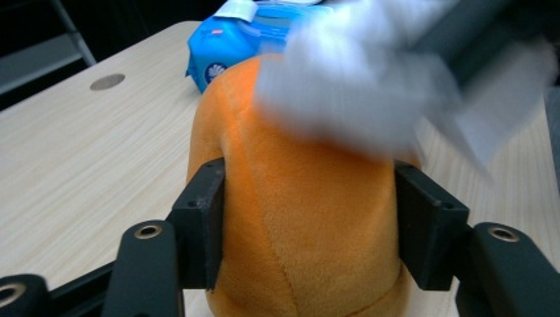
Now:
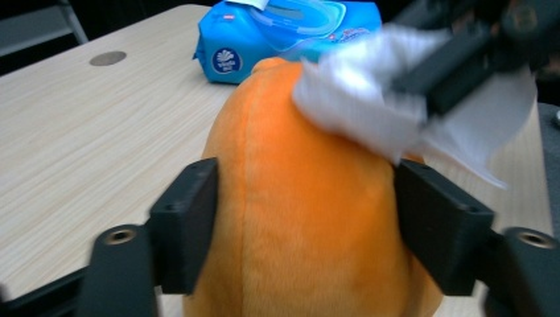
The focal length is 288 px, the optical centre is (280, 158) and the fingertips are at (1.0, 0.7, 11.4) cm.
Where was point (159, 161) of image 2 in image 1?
[155, 181]
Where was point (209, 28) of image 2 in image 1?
[198, 44]
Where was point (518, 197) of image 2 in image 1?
[526, 195]
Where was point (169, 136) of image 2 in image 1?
[165, 155]
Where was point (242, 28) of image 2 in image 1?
[231, 41]
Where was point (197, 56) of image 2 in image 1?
[189, 73]
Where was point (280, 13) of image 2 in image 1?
[268, 23]
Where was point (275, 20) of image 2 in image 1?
[263, 30]
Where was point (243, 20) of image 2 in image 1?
[231, 33]
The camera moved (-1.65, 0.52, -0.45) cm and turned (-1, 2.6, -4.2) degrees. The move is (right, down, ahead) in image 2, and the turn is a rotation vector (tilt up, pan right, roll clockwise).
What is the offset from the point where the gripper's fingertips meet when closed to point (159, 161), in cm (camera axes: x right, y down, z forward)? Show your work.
Same point in image 1: (155, 181)
Lens distortion: small
Corrected for the turn = (155, 181) rotated by (1, -2.6, 4.2) degrees = (138, 167)
Shift in x = 138 - 159 = -21 px
Pixels from centre = 138 - 280 = -142 px
Depth = (focal length * move right - pixels from centre * move ahead) / shift = (288 * (-1.65) - (-142) * (-0.45)) / (-21) = (-475.2 - 63.9) / (-21) = -539.1 / (-21) = 25.7 cm
Right of the camera = (x - centre x) * depth / focal length = (159 - 280) * 25.7 / 288 = -10.8 cm
Down from the camera = (y - centre y) * depth / focal length = (161 - 158) * 25.7 / 288 = 0.3 cm
From the fingertips = (right, down, depth) - fingertips = (-10.8, 0.3, 25.7) - (1.0, 0.7, 11.4) = (-11.8, -0.4, 14.3) cm
Is that point where the fingertips would close? no
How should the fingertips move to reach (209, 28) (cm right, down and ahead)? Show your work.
Same point in image 1: (198, 44)
Lens distortion: small
Corrected for the turn = (198, 44) rotated by (1, -2.6, 4.2) degrees = (192, 30)
Shift in x = 192 - 209 = -17 px
Pixels from centre = 192 - 280 = -88 px
Depth = (focal length * move right - pixels from centre * move ahead) / shift = (288 * (-1.65) - (-88) * (-0.45)) / (-17) = (-475.2 - 39.6) / (-17) = -514.8 / (-17) = 30.3 cm
Right of the camera = (x - centre x) * depth / focal length = (209 - 280) * 30.3 / 288 = -7.5 cm
Down from the camera = (y - centre y) * depth / focal length = (28 - 158) * 30.3 / 288 = -13.7 cm
From the fingertips = (right, down, depth) - fingertips = (-7.5, -13.7, 30.3) - (1.0, 0.7, 11.4) = (-8.5, -14.4, 18.9) cm
Is that point where the fingertips would close? no
